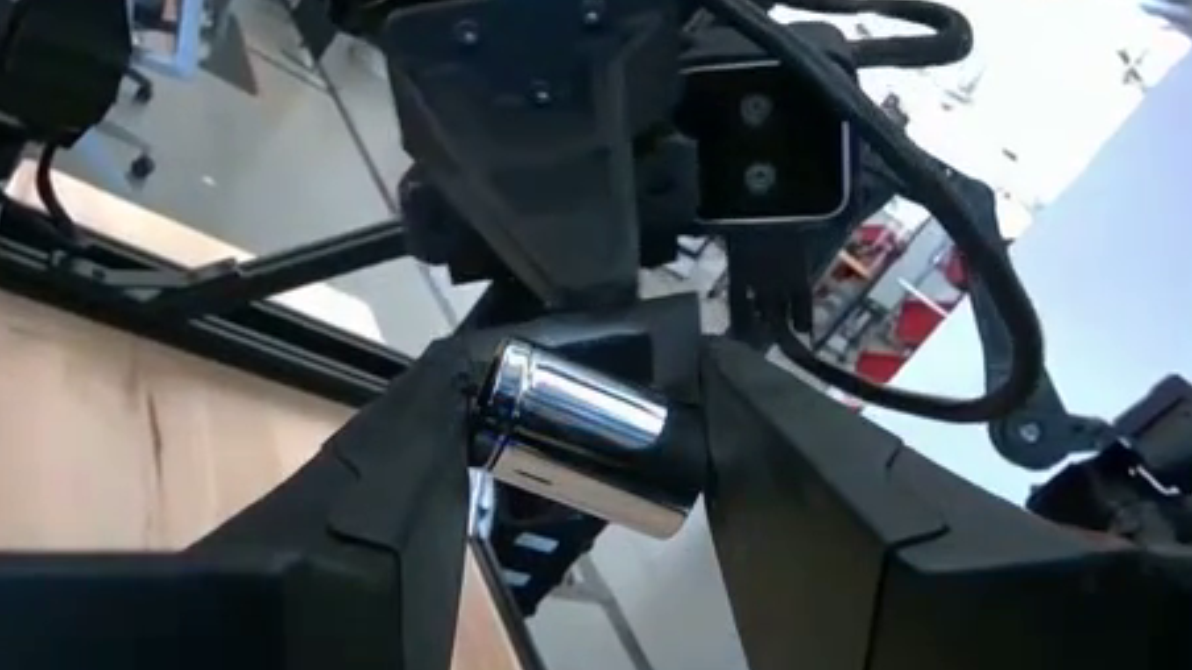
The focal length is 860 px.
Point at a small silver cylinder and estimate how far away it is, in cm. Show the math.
Location: (576, 431)
Opposite edges: (565, 501), (613, 378)
Apparent size = √((613 - 565)² + (501 - 378)²) = 132 px
Physical size ≈ 1.6 cm
Depth = focal length · physical size / apparent size = 860 · 1.6 / 132 = 10.4 cm
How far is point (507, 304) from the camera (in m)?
0.210
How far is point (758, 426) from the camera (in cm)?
8.2
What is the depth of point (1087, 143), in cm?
367.9
